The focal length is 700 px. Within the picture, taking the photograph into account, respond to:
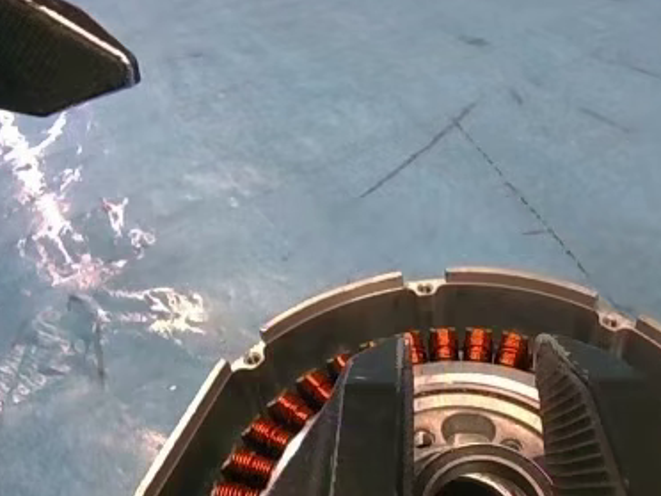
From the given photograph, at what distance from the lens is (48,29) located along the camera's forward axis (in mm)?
150

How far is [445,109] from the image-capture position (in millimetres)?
242

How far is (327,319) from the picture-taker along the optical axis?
0.412ft

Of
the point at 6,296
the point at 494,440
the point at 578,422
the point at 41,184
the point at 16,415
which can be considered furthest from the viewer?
the point at 41,184

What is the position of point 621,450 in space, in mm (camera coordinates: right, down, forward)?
(30, 21, 69)

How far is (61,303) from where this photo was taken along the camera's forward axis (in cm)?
19.8

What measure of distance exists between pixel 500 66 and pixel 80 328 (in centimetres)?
17.0

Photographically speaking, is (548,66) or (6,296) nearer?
(6,296)

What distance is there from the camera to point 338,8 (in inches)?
12.18

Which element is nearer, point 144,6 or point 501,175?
point 501,175

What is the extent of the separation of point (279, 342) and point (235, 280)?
0.235 feet

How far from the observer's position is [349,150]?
9.16 inches

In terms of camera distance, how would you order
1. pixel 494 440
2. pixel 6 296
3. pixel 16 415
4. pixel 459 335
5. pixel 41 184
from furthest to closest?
1. pixel 41 184
2. pixel 6 296
3. pixel 16 415
4. pixel 459 335
5. pixel 494 440

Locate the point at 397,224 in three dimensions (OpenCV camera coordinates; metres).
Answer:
(0.020, -0.006, 0.202)

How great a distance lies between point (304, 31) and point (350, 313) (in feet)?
0.66

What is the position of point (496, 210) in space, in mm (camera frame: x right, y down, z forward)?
(49, -11, 201)

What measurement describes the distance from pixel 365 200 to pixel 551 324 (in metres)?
0.10

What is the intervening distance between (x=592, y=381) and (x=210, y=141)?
18.6cm

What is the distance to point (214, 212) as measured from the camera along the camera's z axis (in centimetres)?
21.7

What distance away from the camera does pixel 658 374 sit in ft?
0.36

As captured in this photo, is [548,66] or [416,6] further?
[416,6]

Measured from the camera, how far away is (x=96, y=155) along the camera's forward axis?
0.817ft

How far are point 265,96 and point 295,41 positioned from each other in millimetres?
41
